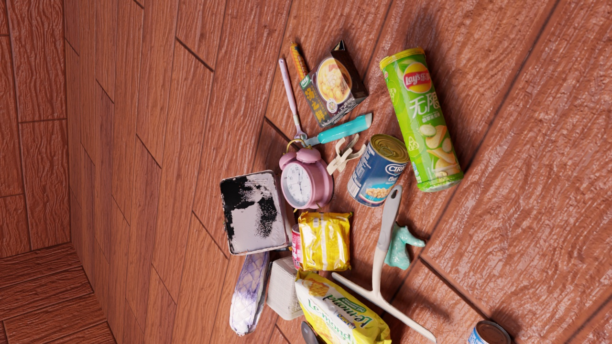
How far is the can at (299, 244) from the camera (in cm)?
96.6
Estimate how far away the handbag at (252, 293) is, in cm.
107.2
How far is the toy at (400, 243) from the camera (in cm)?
78.5
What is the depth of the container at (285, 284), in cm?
101.7
